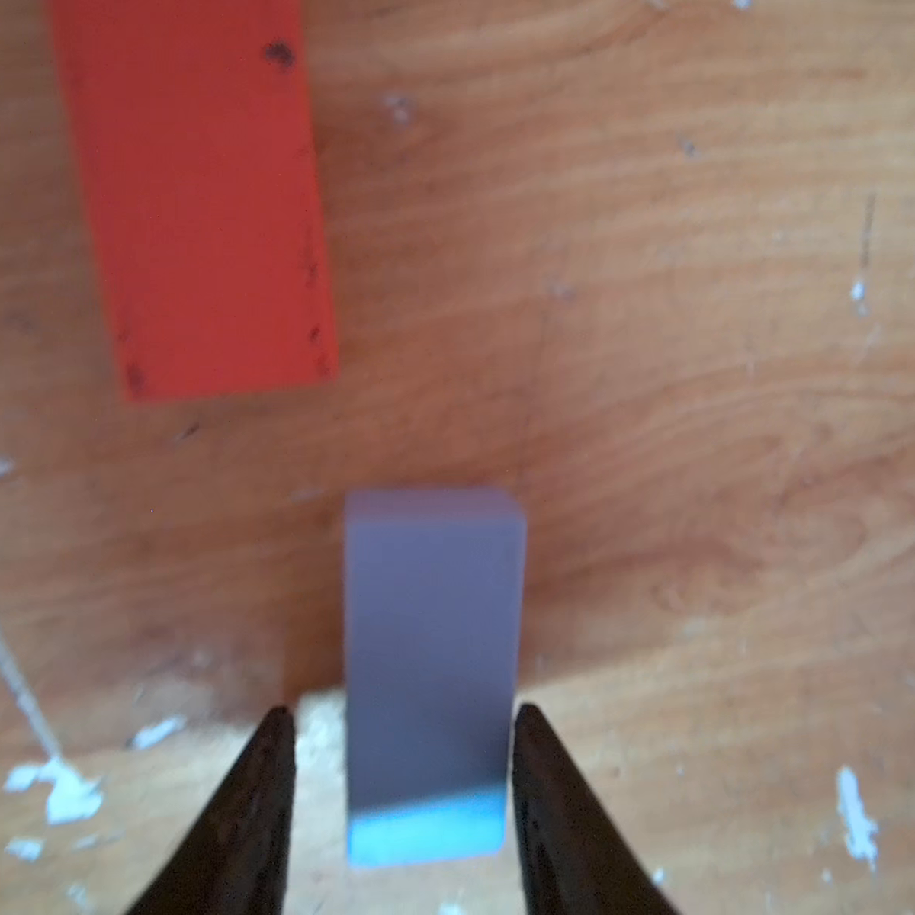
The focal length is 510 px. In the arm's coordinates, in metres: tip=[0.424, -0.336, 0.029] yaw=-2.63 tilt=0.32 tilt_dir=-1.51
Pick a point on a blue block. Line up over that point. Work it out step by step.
Blue block: pixel (431, 633)
Where the gripper would land: (403, 731)
Gap right in the image ≈ 0.003 m
Gap up in the image ≈ 0.025 m
Image right, in the arm's axes = (cos(yaw), sin(yaw)) = (cos(-2.63), sin(-2.63)) = (-0.872, -0.490)
Image up, in the arm's axes = (-sin(yaw), cos(yaw)) = (0.490, -0.872)
Move = gap right × image right + gap up × image up = 0.003 × (-0.872, -0.490) + 0.025 × (0.490, -0.872) = (0.010, -0.023) m
Goal = tip + move = (0.424, -0.336) + (0.010, -0.023) = (0.434, -0.359) m
Distance to move = √(0.010² + (-0.023)²) = 0.025 m
Lined up before the move (within 0.02 m)? 0.025 ≥ 0.02, so no
